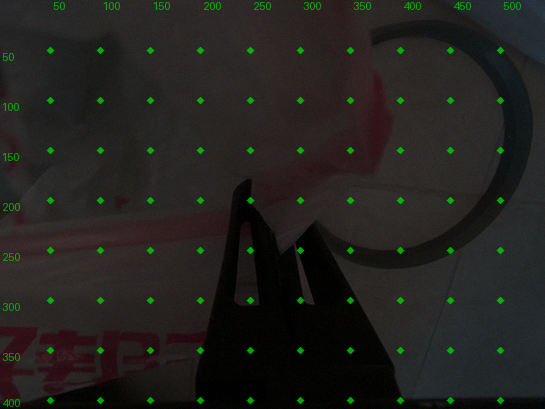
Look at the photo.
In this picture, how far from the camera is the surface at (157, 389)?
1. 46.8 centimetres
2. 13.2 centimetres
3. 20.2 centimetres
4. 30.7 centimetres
1
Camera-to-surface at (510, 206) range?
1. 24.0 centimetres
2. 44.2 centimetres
2
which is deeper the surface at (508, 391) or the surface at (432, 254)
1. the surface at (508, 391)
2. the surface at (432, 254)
1
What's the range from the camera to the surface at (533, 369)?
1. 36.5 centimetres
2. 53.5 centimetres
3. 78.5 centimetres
2
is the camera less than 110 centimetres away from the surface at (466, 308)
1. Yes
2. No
1
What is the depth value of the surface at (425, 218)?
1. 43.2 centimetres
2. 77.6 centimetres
1
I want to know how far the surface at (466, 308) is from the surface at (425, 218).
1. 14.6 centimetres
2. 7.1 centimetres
1
